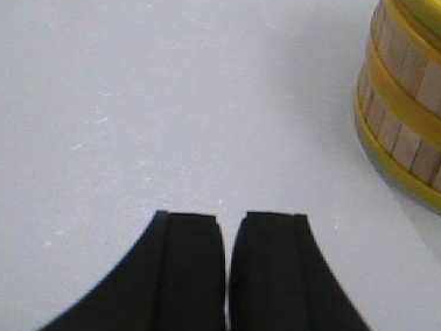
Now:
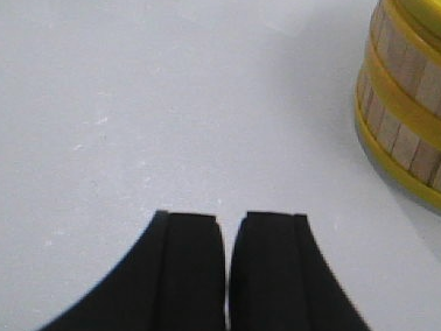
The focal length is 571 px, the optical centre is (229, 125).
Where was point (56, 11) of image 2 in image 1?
[56, 10]
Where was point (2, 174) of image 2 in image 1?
[2, 174]
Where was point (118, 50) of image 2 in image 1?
[118, 50]
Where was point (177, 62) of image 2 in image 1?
[178, 62]
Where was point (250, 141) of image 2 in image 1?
[250, 141]
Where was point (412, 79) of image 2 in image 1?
[413, 80]
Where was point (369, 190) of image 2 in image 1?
[369, 190]
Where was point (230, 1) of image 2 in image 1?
[230, 1]
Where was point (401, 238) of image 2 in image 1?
[402, 238]
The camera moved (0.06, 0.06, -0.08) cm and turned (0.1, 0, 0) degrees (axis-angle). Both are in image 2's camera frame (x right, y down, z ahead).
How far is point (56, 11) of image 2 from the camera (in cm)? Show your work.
In image 1: (56, 10)
Lens distortion: small
Corrected for the turn = (56, 10) rotated by (-0.1, 0, 0) degrees = (56, 11)
Shift in x = 56 − 56 = 0 px, too small to triangulate
Depth by eye ≈ 56.9 cm
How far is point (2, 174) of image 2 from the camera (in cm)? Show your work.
In image 1: (2, 174)
Lens distortion: small
Corrected for the turn = (2, 174) rotated by (-0.1, 0, 0) degrees = (2, 175)
Shift in y = 175 − 174 = 1 px, too small to triangulate
Depth by eye ≈ 42.6 cm
